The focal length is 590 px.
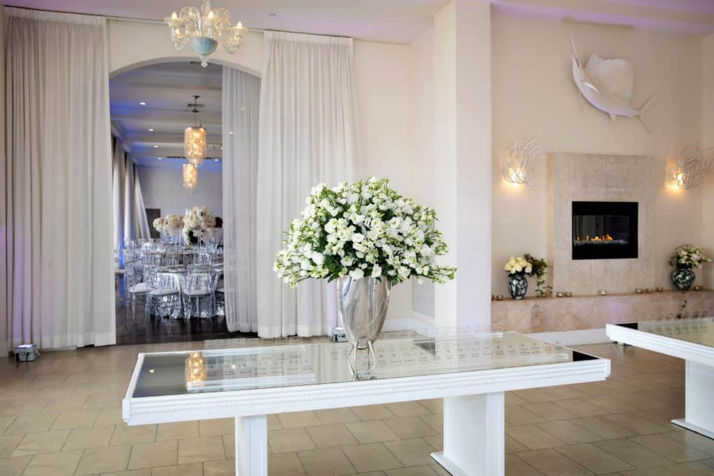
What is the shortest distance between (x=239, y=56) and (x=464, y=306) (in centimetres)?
401

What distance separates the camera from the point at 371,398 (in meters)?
2.50

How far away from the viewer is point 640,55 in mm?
7520

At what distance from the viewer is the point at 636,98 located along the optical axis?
24.6ft

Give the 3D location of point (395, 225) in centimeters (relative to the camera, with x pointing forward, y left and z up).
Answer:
(269, -17, 6)

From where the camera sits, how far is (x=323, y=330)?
24.8 feet

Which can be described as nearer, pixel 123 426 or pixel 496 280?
pixel 123 426

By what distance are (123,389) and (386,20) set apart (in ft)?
15.8

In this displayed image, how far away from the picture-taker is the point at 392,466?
11.7 feet

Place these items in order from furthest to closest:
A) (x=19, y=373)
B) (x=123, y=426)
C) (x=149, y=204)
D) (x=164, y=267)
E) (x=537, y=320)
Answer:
1. (x=149, y=204)
2. (x=164, y=267)
3. (x=537, y=320)
4. (x=19, y=373)
5. (x=123, y=426)

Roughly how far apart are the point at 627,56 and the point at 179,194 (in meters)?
15.7

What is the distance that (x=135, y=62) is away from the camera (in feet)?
22.6

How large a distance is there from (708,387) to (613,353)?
2.39m

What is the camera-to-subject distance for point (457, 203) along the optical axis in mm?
6305

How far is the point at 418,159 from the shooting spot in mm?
7602

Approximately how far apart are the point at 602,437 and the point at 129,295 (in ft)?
30.6

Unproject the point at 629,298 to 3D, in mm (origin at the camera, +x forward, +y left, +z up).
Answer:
(7098, -3257, -720)

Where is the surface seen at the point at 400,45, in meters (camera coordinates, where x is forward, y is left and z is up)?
(7.79, -0.57, 2.52)

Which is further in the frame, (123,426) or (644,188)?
(644,188)

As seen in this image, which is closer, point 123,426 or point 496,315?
point 123,426

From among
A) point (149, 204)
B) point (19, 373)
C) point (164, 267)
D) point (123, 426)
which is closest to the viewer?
point (123, 426)

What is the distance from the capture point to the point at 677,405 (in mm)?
4688

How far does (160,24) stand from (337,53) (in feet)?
6.95
